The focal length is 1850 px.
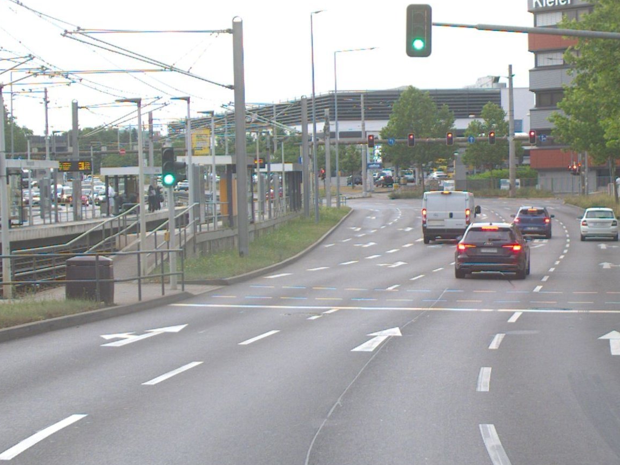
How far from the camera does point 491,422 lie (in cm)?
1510

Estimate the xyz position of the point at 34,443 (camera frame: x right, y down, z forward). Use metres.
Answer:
(-1.97, 1.50, 13.22)

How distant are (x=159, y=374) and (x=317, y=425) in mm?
5072

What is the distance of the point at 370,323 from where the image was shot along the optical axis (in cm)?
2912

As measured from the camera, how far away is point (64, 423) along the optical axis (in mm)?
14893

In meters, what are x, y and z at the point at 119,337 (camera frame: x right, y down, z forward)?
(-2.58, 1.41, 25.02)

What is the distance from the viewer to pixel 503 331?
27.6 metres

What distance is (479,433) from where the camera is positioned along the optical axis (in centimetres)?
1415

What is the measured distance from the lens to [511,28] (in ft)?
122

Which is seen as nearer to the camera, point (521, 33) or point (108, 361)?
point (108, 361)

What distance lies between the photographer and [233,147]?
206ft

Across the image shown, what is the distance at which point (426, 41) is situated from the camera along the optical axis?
37.0m

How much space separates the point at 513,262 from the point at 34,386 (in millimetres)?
28898

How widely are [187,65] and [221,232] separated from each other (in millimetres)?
5398

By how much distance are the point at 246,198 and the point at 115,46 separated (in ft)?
41.1

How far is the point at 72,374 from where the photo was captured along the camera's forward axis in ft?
63.9

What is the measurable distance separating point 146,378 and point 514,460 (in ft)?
22.9

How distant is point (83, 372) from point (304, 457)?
7.27 metres

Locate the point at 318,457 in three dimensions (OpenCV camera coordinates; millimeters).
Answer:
(56, 1525, 12630)
